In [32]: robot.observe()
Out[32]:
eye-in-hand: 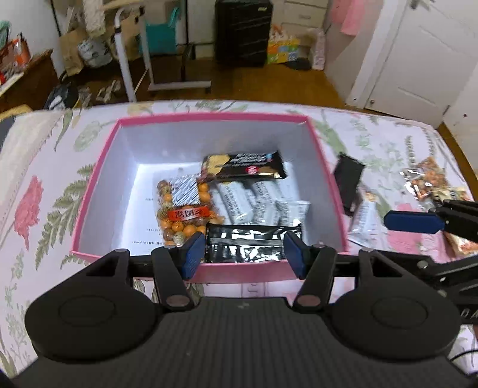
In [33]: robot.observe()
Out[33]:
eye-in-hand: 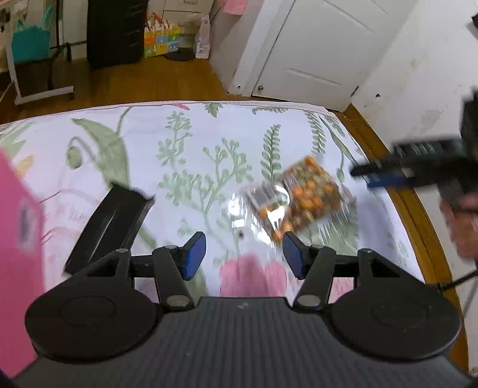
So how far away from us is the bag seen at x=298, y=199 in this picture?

Seen from the camera, the bag seen at x=298, y=199 lies at a depth of 27 centimeters.

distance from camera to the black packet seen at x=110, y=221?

The camera sees the black packet seen at x=110, y=221 at a depth of 20 centimeters.

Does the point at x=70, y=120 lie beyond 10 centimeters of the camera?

Yes.

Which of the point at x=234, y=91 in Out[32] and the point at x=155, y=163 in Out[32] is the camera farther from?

Ranking the point at x=234, y=91 in Out[32] and the point at x=155, y=163 in Out[32] by depth, the farther comes out as the point at x=234, y=91 in Out[32].

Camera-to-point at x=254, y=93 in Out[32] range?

The point at x=254, y=93 in Out[32] appears at a camera distance of 127 centimeters.

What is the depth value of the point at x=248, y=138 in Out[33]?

The estimated depth of the point at x=248, y=138 in Out[33] from the camera is 35 centimeters.

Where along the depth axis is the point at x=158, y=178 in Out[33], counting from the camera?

The distance from the camera to the point at x=158, y=178 in Out[33] is 26 centimeters.

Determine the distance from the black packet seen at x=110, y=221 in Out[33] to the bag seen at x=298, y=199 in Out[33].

The Euclidean distance from the black packet seen at x=110, y=221 in Out[33] to the bag seen at x=298, y=199 in Out[33] measures 22 centimeters.

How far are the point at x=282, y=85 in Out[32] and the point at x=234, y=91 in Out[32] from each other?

Measured in 3D, the distance from the point at x=282, y=85 in Out[32] to the point at x=234, y=91 in Out[32] is 34 centimeters.

